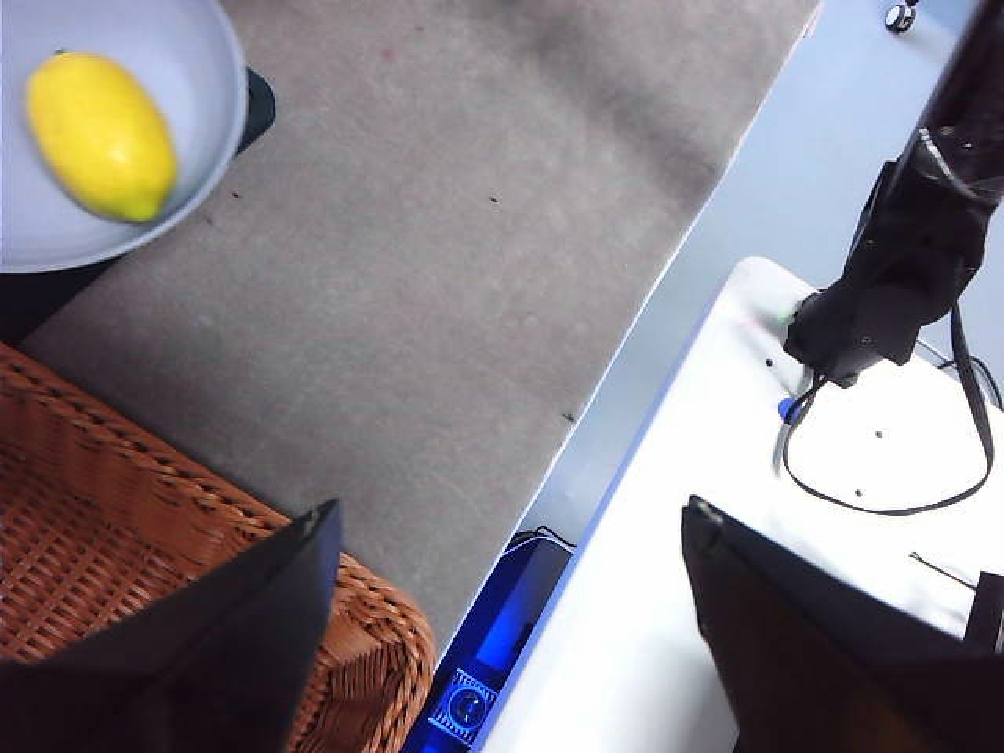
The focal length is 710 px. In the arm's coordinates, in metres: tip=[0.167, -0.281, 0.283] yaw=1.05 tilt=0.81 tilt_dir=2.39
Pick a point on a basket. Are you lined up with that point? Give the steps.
Basket: at (116, 521)
Going straight down, the gripper lands at: (403, 627)
Error right in the image ≈ -0.139 m
Error up in the image ≈ 0.051 m
Image right, in the arm's axes = (cos(yaw), sin(yaw)) = (cos(1.05), sin(1.05)) = (0.498, 0.867)
Image up, in the arm's axes = (-sin(yaw), cos(yaw)) = (-0.867, 0.498)
Move = error right × image right + error up × image up = -0.139 × (0.498, 0.867) + 0.051 × (-0.867, 0.498) = (-0.113, -0.095) m
Goal = tip + move = (0.167, -0.281) + (-0.113, -0.095) = (0.054, -0.376) m
Length of the move = √((-0.113)² + (-0.095)²) = 0.148 m
Lined up (within 0.02 m)? 0.148 ≥ 0.02, so no
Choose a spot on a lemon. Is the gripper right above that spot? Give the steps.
Lemon: at (99, 129)
Going straight down, the gripper lands at: (403, 627)
Error right in the image ≈ -0.174 m
Error up in the image ≈ 0.244 m
Image right, in the arm's axes = (cos(yaw), sin(yaw)) = (cos(1.05), sin(1.05)) = (0.498, 0.867)
Image up, in the arm's axes = (-sin(yaw), cos(yaw)) = (-0.867, 0.498)
Move = error right × image right + error up × image up = -0.174 × (0.498, 0.867) + 0.244 × (-0.867, 0.498) = (-0.298, -0.029) m
Goal = tip + move = (0.167, -0.281) + (-0.298, -0.029) = (-0.131, -0.310) m
Length of the move = √((-0.298)² + (-0.029)²) = 0.299 m
Lined up (within 0.02 m)? 0.299 ≥ 0.02, so no
